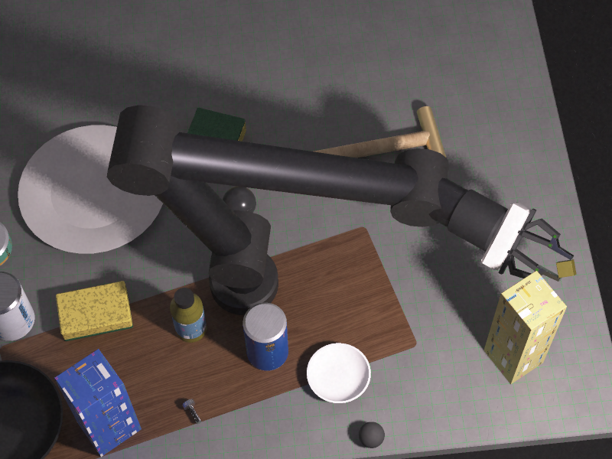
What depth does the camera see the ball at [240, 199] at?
Approx. 2.05 m
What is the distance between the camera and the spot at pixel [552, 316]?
Approx. 1.77 m
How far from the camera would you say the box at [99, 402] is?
Approx. 1.74 m
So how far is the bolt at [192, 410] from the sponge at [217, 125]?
Approx. 0.51 m
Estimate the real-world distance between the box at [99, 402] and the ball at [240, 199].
Approx. 0.46 m
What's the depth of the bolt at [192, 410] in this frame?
Approx. 1.92 m
